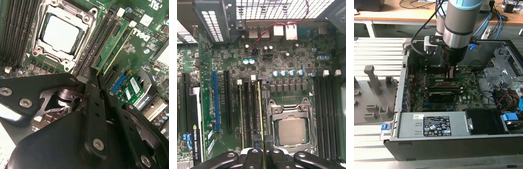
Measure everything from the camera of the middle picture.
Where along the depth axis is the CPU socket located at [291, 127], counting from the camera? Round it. The CPU socket located at [291, 127] sits about 23 centimeters away.
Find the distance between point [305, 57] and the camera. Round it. 24 centimeters.
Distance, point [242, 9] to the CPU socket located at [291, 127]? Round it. Approximately 18 centimeters.
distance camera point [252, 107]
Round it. Maybe 23 centimeters.
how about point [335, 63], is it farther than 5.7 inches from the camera yes
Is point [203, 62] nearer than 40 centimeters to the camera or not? yes
